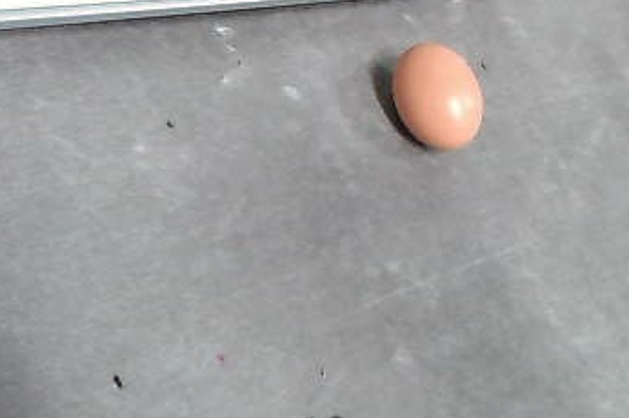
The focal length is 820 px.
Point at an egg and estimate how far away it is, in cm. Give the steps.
Position in the image: (439, 97)
Edge pixels: (438, 44), (438, 148)
Size in pixels = 148 - 44 = 104 px
Real size: about 5.4 cm
Distance = focal length * real size / size in pixels = 820 * 5.4 / 104 = 42.6 cm
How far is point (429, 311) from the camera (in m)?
0.397
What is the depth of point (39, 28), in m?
0.362
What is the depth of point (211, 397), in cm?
32.5
